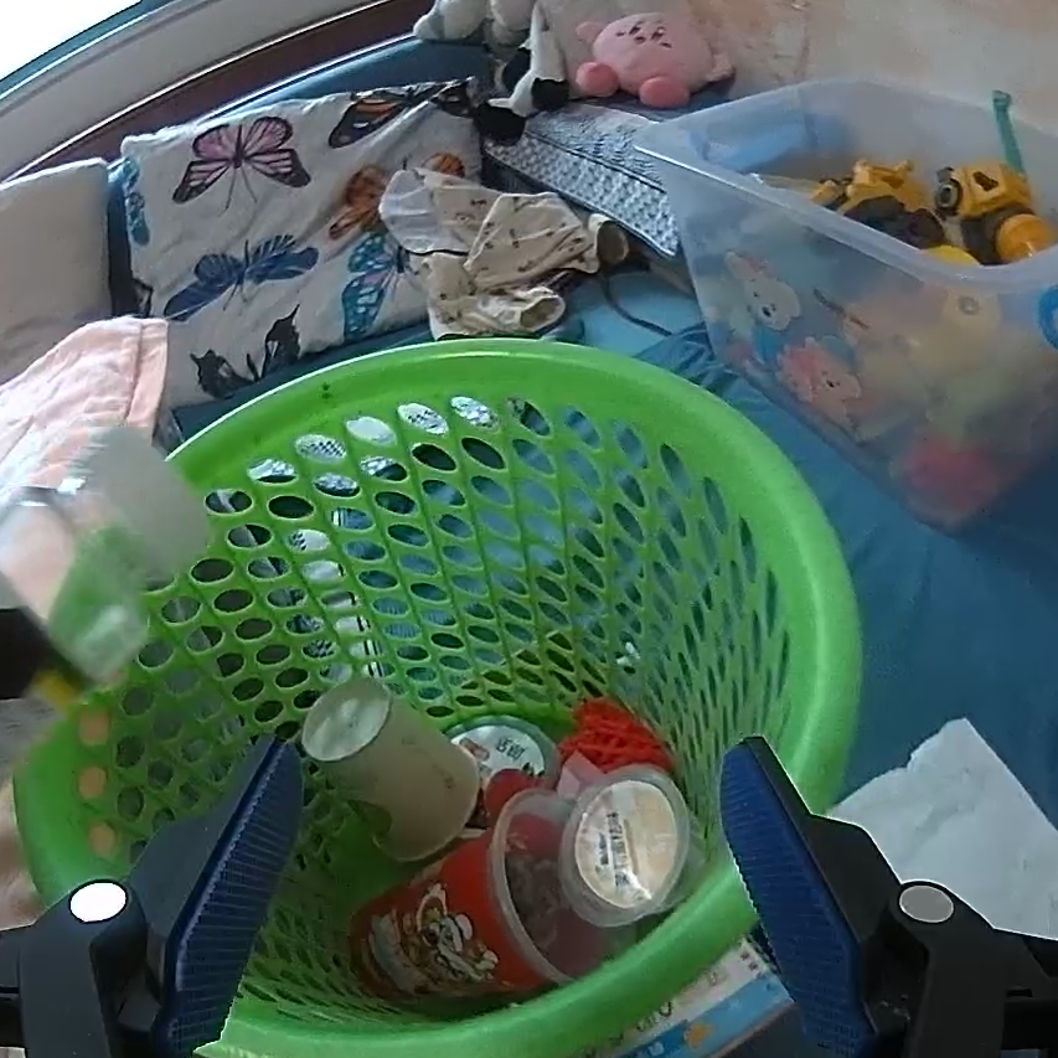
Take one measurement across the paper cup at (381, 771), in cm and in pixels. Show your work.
Physical size ~ 5.8 cm
Opposite edges: (349, 799), (438, 726)
Apparent size = sqrt((438 - 349)**2 + (799 - 726)**2) = 115 px
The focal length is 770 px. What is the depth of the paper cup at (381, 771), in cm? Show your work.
Depth = focal length * physical size / apparent size = 770 * 5.8 / 115 = 38.8 cm
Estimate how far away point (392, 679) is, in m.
0.41
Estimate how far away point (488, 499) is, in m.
0.35
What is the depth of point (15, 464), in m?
0.41
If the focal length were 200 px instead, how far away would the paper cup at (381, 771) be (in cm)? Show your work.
Depth = focal length * physical size / apparent size = 200 * 5.8 / 115 = 10.1 cm
